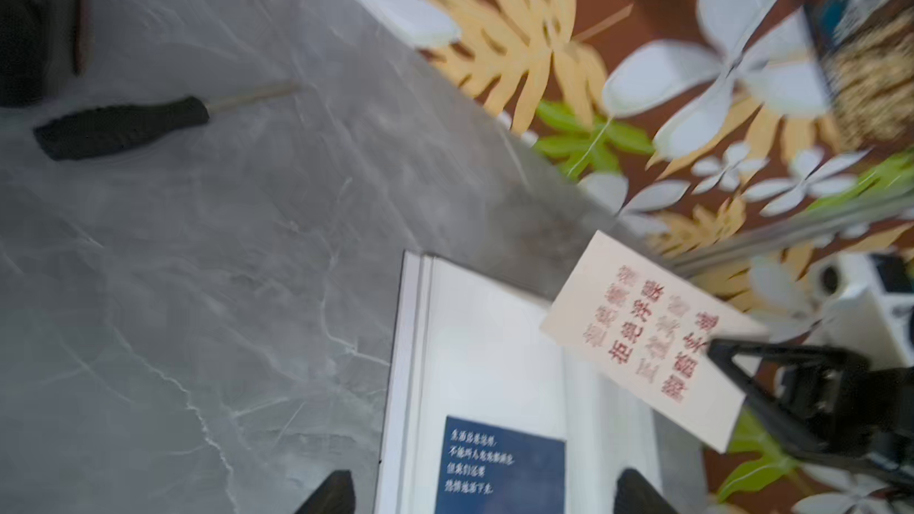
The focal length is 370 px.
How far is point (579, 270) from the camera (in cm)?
28.9
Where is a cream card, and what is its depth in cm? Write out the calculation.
Position in the image: (631, 317)
Opposite edges: (631, 391), (691, 285)
Size in the image = sqrt((691 - 631)^2 + (391 - 285)^2) = 122 px
Actual size: about 9.0 cm
Distance = focal length * actual size / size in the image = 370 * 9.0 / 122 = 27.3 cm
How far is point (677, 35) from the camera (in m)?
0.39
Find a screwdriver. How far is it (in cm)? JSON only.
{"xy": [95, 132], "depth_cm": 18.4}
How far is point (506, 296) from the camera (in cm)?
36.9
